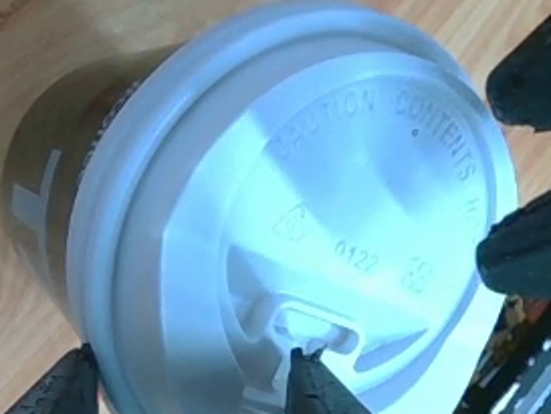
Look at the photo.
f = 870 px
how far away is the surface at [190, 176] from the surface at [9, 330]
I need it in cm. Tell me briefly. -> The distance of the surface at [9, 330] from the surface at [190, 176] is about 12cm.
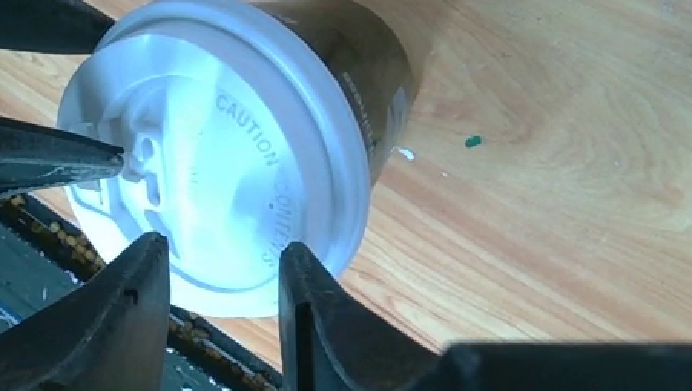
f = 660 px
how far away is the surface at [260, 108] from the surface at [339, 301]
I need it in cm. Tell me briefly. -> The distance of the surface at [339, 301] from the surface at [260, 108] is about 6cm.
